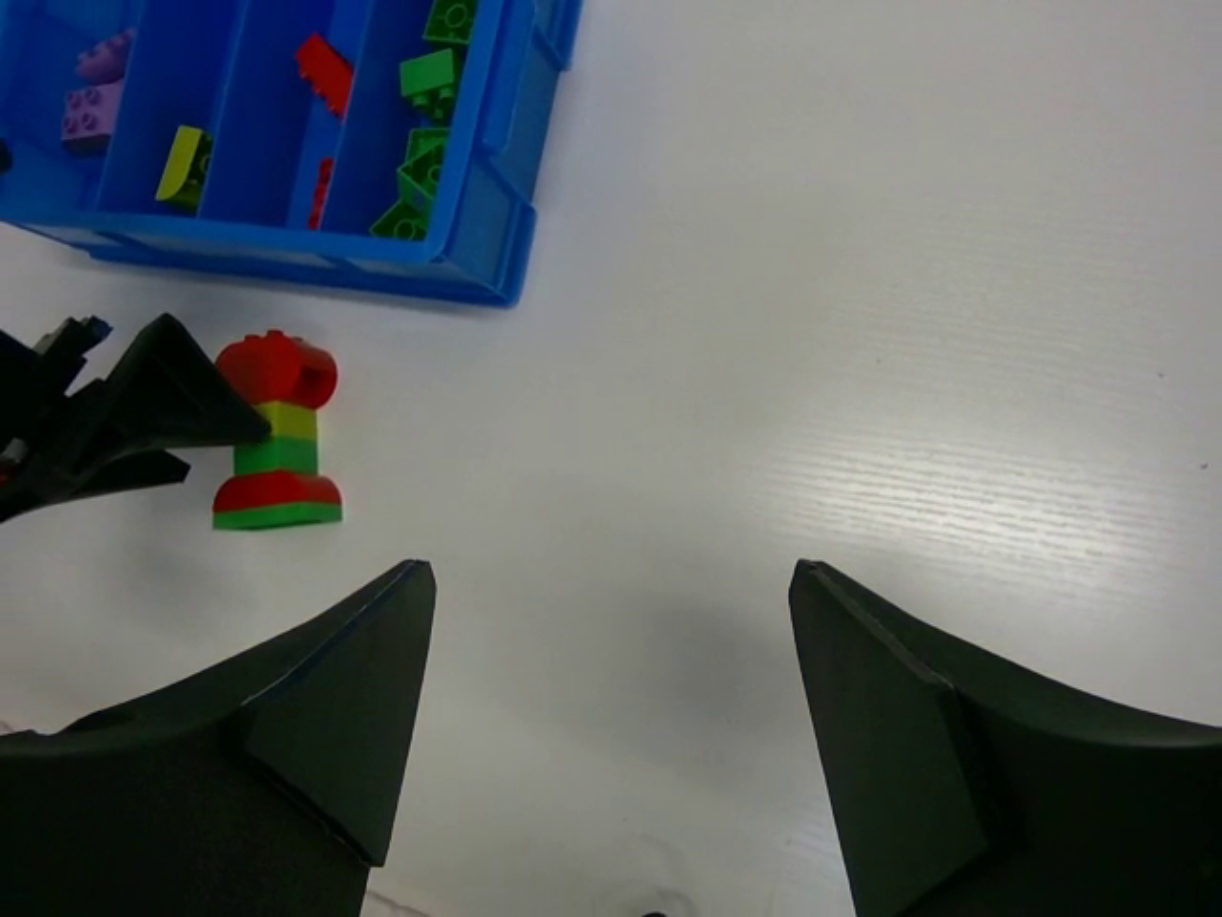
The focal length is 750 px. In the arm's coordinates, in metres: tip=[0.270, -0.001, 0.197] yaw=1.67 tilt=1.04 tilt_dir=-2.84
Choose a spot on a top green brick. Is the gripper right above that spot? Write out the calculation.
Top green brick: pixel (443, 33)
Spot straight below the gripper: (764, 576)
Gap right in the picture ~ -0.159 m
Gap up in the picture ~ 0.293 m
Picture right, in the arm's axes = (cos(yaw), sin(yaw)) = (cos(1.67), sin(1.67)) = (-0.099, 0.995)
Picture up, in the arm's axes = (-sin(yaw), cos(yaw)) = (-0.995, -0.099)
Move = gap right * picture right + gap up * picture up = -0.159 * (-0.099, 0.995) + 0.293 * (-0.995, -0.099) = (-0.276, -0.187) m
Target = tip + move = (0.270, -0.001) + (-0.276, -0.187) = (-0.006, -0.188) m
Length of the move = sqrt((-0.276)**2 + (-0.187)**2) = 0.333 m
Lined up (within 0.02 m)? 0.333 >= 0.02, so no
